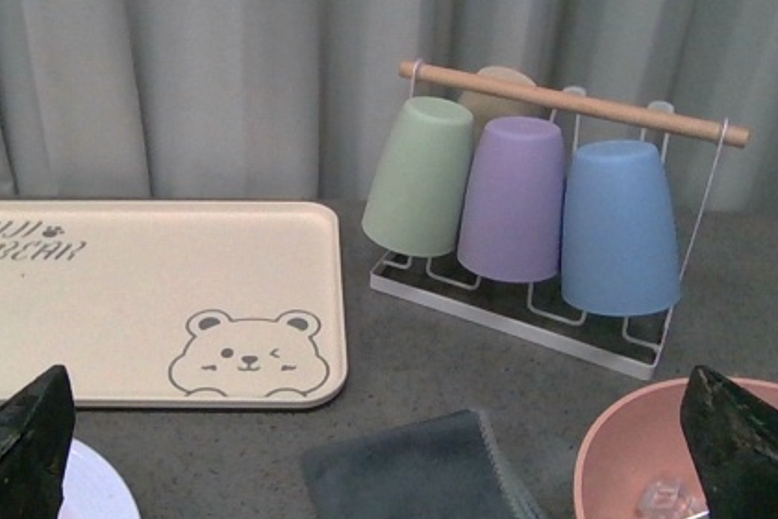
Determine whether the grey cloth located at x=441, y=516 is within 53 cm of the end-effector fingertips. Yes.
